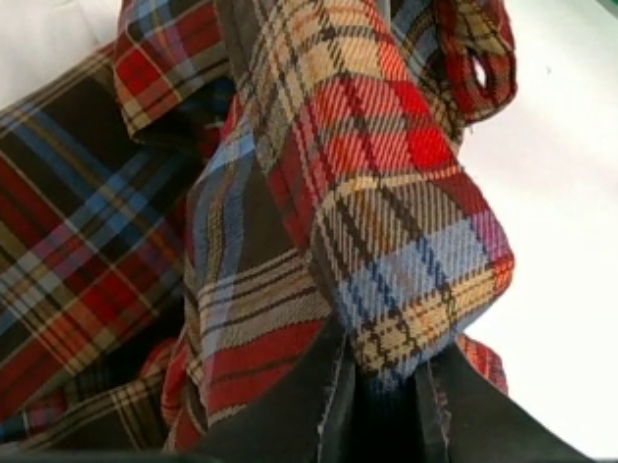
Determine whether the surface at 112,261 is positioned farther from the camera than the surface at 346,414.
yes
Now determine: the surface at 48,40 or the surface at 367,177, which is farther from the camera?
the surface at 48,40
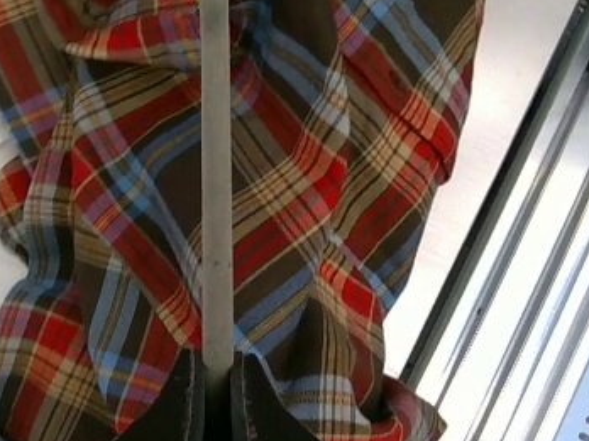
Determine whether the surface at 137,272 is positioned farther from the camera than the surface at 562,117.
no
Now determine: the surface at 119,144 or the surface at 341,377, which is farther from the camera?
the surface at 119,144
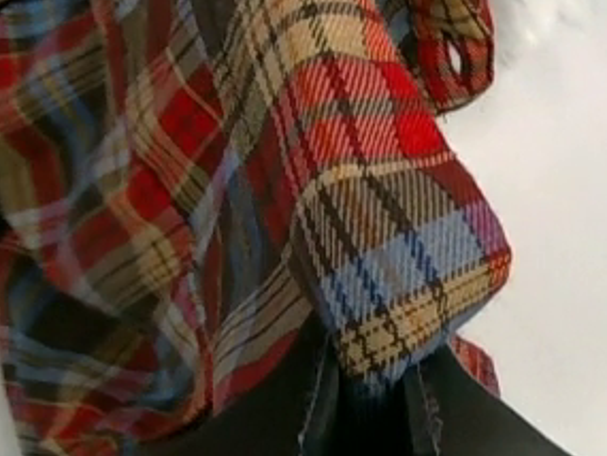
Determine whether the surface at 401,160 is positioned farther from the camera than the surface at 409,422.
yes
Now determine: the surface at 422,382 or the surface at 548,90, which is farther from the camera?
the surface at 548,90
